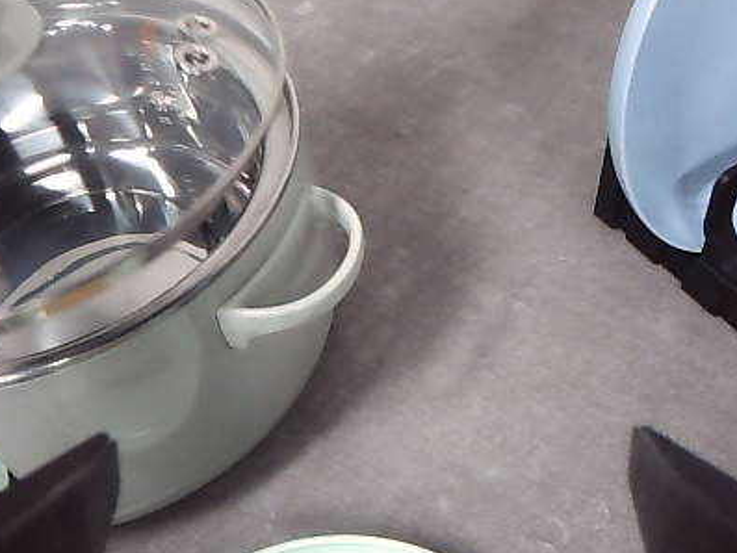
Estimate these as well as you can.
The surface at column 160, row 52 and the surface at column 78, row 399: which one is nearer to the camera? -> the surface at column 78, row 399
Would you say the surface at column 736, row 25 lies more than 20 cm from where the camera is? -> yes
So how far away from us is the surface at column 342, row 205 in this picture? -> 33.8 cm
Need depth of the surface at column 342, row 130 from the camera. -> 55.0 cm
Checking: how far is the surface at column 596, row 184 from my camera right now? -> 50.2 cm
